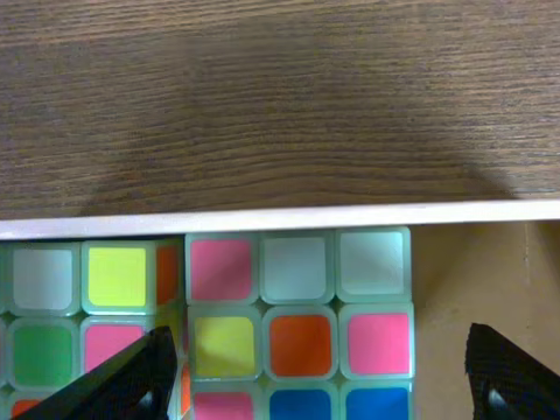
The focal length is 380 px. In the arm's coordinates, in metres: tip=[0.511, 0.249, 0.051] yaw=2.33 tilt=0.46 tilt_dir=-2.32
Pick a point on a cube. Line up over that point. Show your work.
Cube: at (296, 268)
Where the gripper would land: (309, 347)
Offset right in the image ≈ -0.004 m
Offset up in the image ≈ 0.020 m
Image right, in the arm's axes = (cos(yaw), sin(yaw)) = (cos(2.33), sin(2.33)) = (-0.688, 0.725)
Image up, in the arm's axes = (-sin(yaw), cos(yaw)) = (-0.725, -0.688)
Move = offset right × image right + offset up × image up = -0.004 × (-0.688, 0.725) + 0.020 × (-0.725, -0.688) = (-0.012, -0.017) m
Goal = tip + move = (0.511, 0.249) + (-0.012, -0.017) = (0.499, 0.232) m
Distance to move = √((-0.012)² + (-0.017)²) = 0.021 m
Lined up already (within 0.02 m)? 0.021 ≥ 0.02, so no
